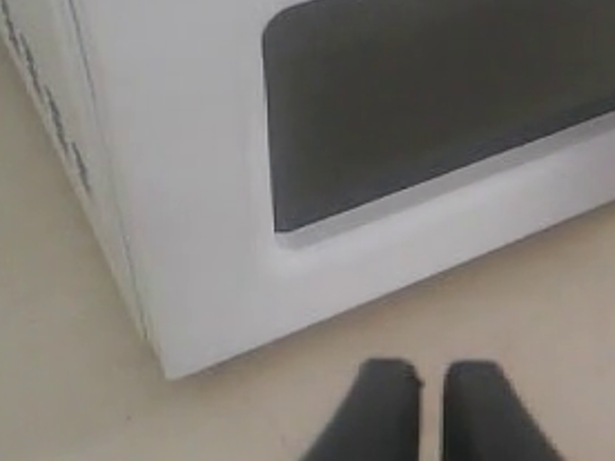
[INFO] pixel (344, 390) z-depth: 49.6 centimeters
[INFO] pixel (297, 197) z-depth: 43.4 centimeters
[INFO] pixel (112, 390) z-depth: 50.3 centimeters
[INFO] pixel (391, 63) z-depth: 39.9 centimeters
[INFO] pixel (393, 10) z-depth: 37.8 centimeters
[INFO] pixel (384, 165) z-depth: 44.4 centimeters
